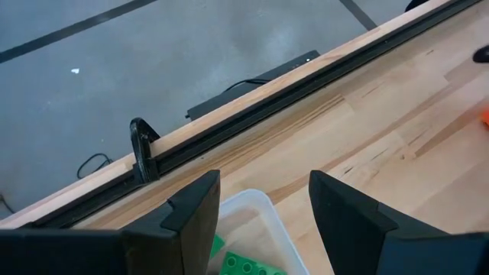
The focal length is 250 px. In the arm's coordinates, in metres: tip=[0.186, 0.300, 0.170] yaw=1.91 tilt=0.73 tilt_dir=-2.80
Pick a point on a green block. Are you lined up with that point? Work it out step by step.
Green block: pixel (219, 243)
Going straight down, the gripper lands at: (255, 217)
Gap right in the image ≈ -0.037 m
Gap up in the image ≈ -0.027 m
Image right, in the arm's axes = (cos(yaw), sin(yaw)) = (cos(1.91), sin(1.91)) = (-0.333, 0.943)
Image up, in the arm's axes = (-sin(yaw), cos(yaw)) = (-0.943, -0.333)
Move = gap right * image right + gap up * image up = -0.037 * (-0.333, 0.943) + (-0.027) * (-0.943, -0.333) = (0.038, -0.026) m
Target = tip + move = (0.186, 0.300) + (0.038, -0.026) = (0.224, 0.274) m
Distance to move = sqrt(0.038^2 + (-0.026)^2) = 0.046 m
Lined up (within 0.02 m)? 0.046 >= 0.02, so no
